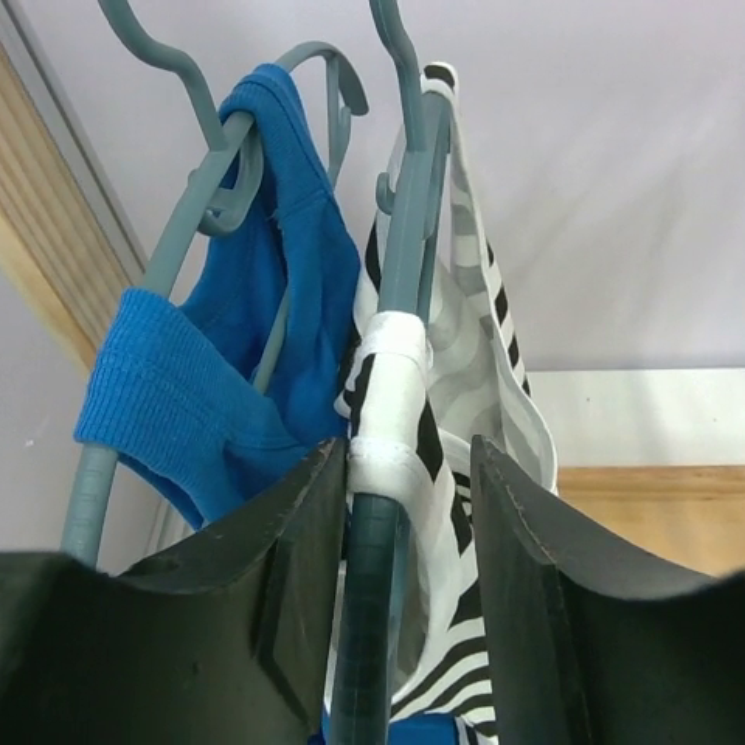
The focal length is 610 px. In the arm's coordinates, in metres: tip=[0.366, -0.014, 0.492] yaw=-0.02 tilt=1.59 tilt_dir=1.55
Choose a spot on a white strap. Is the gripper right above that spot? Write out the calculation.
White strap: pixel (391, 365)
Where the gripper would land: (406, 451)
Gap right in the image ≈ -0.002 m
Gap up in the image ≈ 0.017 m
Image right, in the arm's axes = (cos(yaw), sin(yaw)) = (cos(-0.02), sin(-0.02)) = (1.000, -0.020)
Image up, in the arm's axes = (-sin(yaw), cos(yaw)) = (0.020, 1.000)
Move = gap right × image right + gap up × image up = -0.002 × (1.000, -0.020) + 0.017 × (0.020, 1.000) = (-0.002, 0.017) m
Goal = tip + move = (0.366, -0.014) + (-0.002, 0.017) = (0.364, 0.003) m
Distance to move = √((-0.002)² + 0.017²) = 0.017 m
Lined up (within 0.02 m)? 0.017 < 0.02, so yes
